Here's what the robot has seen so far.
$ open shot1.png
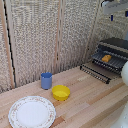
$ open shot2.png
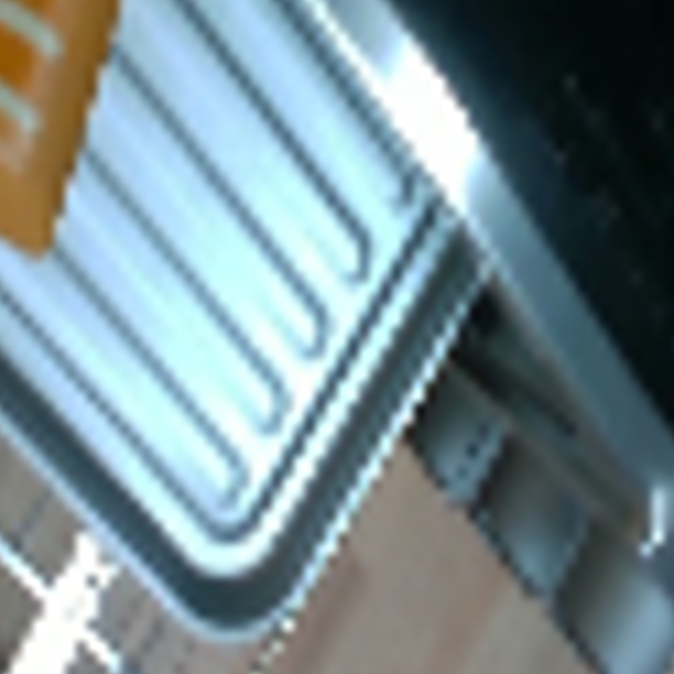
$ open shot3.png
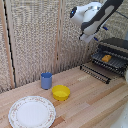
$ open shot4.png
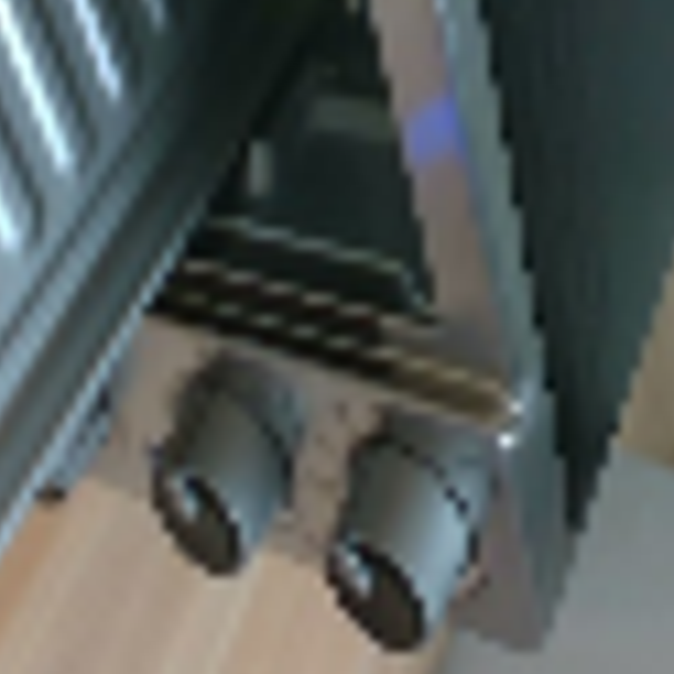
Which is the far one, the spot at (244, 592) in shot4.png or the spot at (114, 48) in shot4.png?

the spot at (244, 592) in shot4.png

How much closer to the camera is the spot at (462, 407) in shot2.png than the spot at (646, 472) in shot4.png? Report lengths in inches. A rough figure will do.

14 inches

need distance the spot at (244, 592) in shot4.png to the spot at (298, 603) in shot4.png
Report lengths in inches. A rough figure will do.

roughly 2 inches

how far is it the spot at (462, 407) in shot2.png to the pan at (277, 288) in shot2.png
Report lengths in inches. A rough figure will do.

roughly 3 inches

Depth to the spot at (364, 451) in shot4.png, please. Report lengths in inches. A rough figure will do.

roughly 14 inches

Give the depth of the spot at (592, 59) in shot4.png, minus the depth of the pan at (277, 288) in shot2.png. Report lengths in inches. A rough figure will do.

-3 inches

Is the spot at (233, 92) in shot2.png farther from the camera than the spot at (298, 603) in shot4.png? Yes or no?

no

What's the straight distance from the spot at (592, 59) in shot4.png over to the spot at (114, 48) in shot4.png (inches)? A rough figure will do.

roughly 5 inches

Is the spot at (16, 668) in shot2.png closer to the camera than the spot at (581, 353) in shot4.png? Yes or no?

no

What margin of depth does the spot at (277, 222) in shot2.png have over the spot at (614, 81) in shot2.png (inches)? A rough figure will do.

roughly 4 inches

